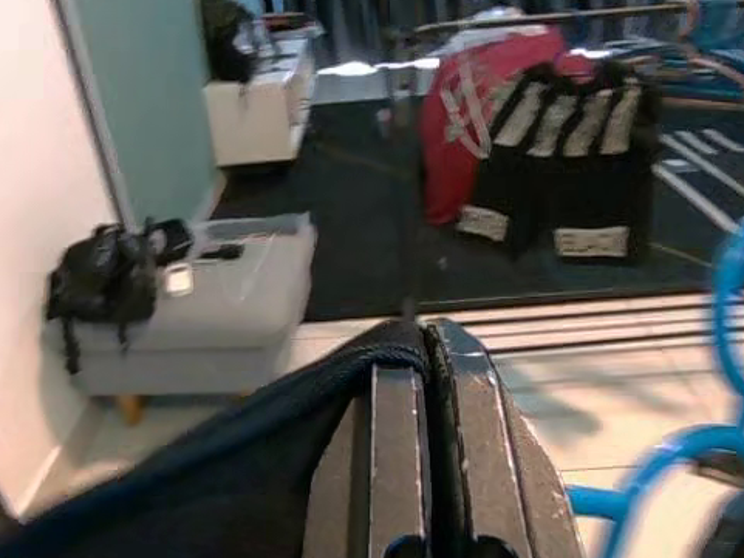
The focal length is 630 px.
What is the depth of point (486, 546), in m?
0.064
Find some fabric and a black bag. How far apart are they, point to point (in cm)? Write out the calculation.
Fabric: pixel (181, 549), depth ≈ 9.1 cm
Black bag: pixel (109, 260), depth ≈ 112.6 cm
Offset across the image ≈ 44.2 cm
Depth offset = 112.6 - 9.1 = 103.5 cm
Distance = √(offset across the image² + depth offset²) = √(44.2² + 103.5²) = 112.5 cm
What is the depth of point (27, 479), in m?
1.069
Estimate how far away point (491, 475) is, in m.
0.070
